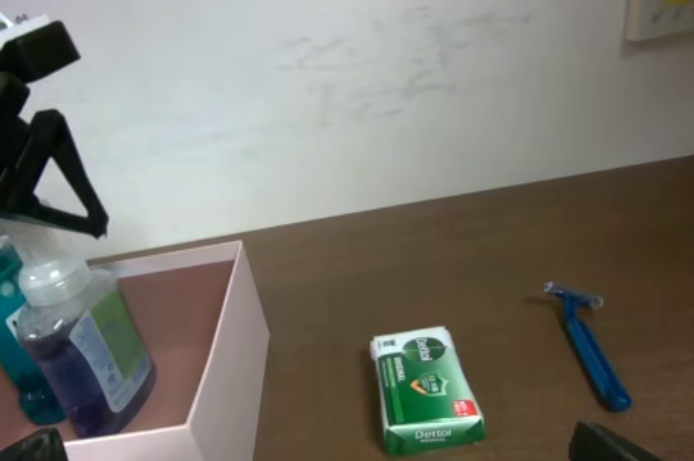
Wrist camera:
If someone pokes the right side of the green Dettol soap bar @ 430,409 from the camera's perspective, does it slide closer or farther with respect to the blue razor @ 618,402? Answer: farther
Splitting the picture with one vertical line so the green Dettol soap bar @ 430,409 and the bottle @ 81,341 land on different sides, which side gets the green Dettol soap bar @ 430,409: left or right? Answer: right
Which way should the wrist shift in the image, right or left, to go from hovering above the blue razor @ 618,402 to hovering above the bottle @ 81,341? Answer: left
